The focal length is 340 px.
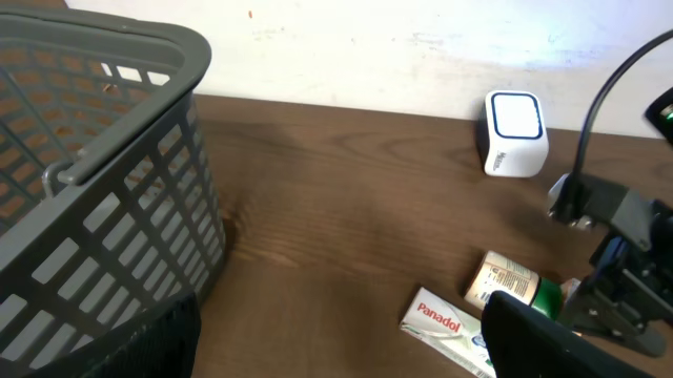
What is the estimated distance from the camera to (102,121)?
371 mm

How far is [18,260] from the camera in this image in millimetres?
156

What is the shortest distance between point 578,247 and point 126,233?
52.3cm

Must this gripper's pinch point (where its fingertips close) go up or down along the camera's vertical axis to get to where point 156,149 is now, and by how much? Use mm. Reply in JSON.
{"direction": "up", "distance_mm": 62}

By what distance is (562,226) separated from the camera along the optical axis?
48.0 cm

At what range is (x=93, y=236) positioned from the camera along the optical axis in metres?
0.21

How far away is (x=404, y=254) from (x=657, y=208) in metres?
0.26

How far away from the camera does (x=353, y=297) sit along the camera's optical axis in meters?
0.41

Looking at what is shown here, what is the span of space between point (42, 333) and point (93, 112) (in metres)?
0.26

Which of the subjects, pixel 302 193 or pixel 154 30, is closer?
pixel 154 30

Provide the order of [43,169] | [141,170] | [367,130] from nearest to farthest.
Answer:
[141,170], [43,169], [367,130]

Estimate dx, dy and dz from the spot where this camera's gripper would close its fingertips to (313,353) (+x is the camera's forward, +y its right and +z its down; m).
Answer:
(0.279, -0.027, 0.148)

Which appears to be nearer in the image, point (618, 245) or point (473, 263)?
point (618, 245)

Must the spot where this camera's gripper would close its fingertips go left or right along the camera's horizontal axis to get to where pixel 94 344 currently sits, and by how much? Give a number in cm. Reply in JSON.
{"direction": "left", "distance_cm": 4.6}

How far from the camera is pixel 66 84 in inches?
14.03

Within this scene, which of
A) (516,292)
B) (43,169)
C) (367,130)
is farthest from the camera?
(367,130)

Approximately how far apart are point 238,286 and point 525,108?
1.611ft

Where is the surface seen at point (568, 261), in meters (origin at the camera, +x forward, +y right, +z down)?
(0.443, 0.301, 0.096)

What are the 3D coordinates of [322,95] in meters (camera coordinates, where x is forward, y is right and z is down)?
(0.654, -0.032, -0.180)

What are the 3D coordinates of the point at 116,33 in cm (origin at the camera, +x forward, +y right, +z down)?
(28.3, -18.6, -13.1)

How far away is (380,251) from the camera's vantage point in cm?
45.6

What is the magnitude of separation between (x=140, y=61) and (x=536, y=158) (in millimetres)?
518

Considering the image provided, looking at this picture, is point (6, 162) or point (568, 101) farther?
point (568, 101)

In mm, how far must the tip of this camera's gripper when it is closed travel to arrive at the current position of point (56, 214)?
158

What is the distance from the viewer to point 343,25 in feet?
1.80

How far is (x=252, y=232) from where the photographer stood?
47.6cm

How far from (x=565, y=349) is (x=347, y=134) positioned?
0.56m
